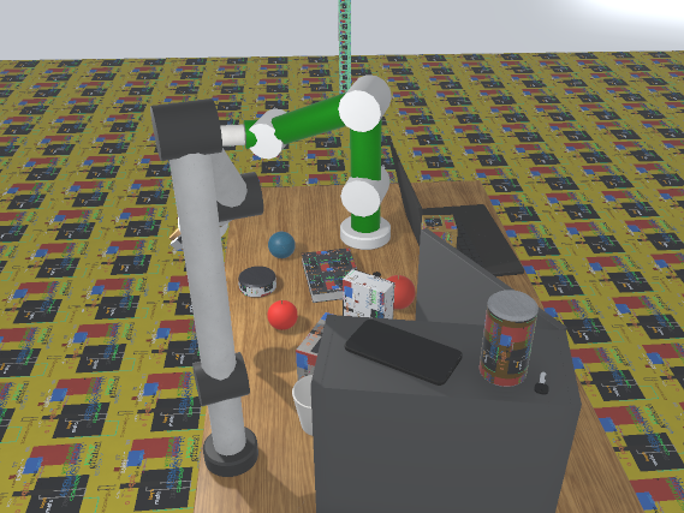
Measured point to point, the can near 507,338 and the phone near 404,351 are 0.17 m apart.
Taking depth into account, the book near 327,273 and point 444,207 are 0.46 m apart.
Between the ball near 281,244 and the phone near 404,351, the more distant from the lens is the ball.
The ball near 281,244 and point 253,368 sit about 0.39 m from each other.
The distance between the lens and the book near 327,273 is 1.67 m.
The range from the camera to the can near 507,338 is 0.92 m.
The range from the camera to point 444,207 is 1.96 m.
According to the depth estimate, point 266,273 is 1.66 m from the camera.
